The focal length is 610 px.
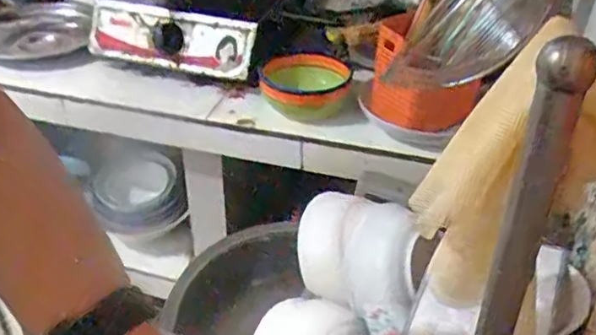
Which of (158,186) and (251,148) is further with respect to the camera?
(158,186)

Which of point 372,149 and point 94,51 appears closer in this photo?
point 372,149

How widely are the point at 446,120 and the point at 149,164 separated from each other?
556 millimetres

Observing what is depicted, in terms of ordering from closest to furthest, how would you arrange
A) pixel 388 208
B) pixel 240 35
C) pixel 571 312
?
1. pixel 571 312
2. pixel 388 208
3. pixel 240 35

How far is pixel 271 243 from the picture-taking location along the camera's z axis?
31.52 inches

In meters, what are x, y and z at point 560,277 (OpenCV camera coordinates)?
(0.221, 0.093, 0.517)

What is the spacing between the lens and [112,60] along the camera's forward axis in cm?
96.5

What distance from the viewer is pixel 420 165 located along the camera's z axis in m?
0.799

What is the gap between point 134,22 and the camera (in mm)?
931

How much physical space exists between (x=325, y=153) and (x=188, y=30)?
0.278m

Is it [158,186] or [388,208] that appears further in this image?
[158,186]

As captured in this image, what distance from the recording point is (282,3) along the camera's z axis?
0.933m

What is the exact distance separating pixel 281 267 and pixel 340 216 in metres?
0.122

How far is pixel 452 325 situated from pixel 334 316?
0.462 feet

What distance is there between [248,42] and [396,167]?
0.284 m

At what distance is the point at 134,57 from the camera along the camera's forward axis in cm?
94.9

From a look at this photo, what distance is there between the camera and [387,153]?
818 mm

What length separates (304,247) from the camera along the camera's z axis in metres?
0.710

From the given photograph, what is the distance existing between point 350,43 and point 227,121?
21.5 centimetres

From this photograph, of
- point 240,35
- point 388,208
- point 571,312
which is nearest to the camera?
point 571,312

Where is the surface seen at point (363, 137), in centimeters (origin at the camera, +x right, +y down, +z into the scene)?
(8.9, -4.0, 83.4)

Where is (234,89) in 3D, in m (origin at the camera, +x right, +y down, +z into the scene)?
(-0.094, -0.115, 0.908)

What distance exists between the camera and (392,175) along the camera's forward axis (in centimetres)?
81.3
